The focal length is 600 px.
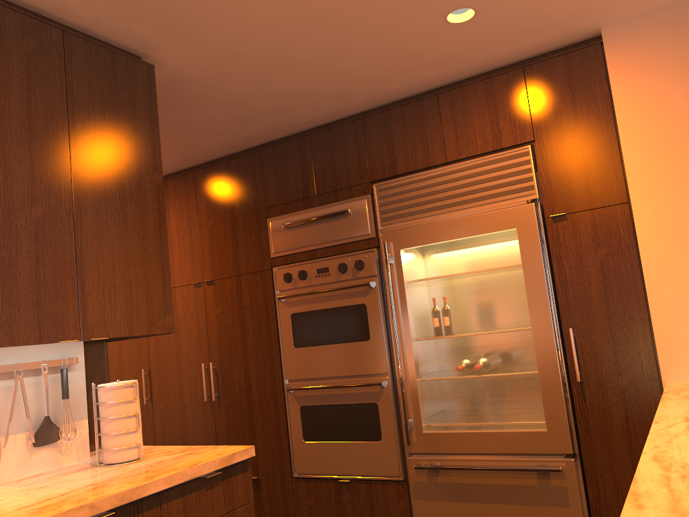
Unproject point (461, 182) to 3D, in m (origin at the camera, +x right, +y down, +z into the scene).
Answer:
(0.63, -0.41, 3.21)

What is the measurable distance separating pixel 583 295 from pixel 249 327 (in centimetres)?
207

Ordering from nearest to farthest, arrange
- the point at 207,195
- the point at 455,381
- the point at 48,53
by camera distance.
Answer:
the point at 48,53, the point at 455,381, the point at 207,195

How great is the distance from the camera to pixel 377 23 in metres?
2.56

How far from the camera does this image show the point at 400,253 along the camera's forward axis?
3.35m

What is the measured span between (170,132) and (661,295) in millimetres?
2778

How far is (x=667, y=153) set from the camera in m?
2.68

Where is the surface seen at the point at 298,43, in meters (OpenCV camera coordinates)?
(-0.21, -0.96, 2.66)

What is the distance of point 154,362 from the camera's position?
4340 mm

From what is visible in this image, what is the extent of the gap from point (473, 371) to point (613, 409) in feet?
2.25

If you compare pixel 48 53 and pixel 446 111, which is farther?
pixel 446 111

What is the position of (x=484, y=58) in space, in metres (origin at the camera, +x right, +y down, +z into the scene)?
(0.71, -1.02, 3.03)

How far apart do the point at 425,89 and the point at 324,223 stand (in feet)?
3.20

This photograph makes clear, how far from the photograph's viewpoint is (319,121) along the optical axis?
3669 mm

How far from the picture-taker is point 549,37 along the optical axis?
9.46 ft

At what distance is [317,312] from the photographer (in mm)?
3631

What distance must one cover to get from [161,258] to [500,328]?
5.60ft

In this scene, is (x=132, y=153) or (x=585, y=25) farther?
(x=585, y=25)

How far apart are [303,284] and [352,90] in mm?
1200

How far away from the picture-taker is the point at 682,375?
8.57 feet

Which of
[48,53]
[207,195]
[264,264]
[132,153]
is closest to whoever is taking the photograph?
[48,53]

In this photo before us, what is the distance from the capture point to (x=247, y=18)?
2410 millimetres

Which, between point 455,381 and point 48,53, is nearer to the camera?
point 48,53
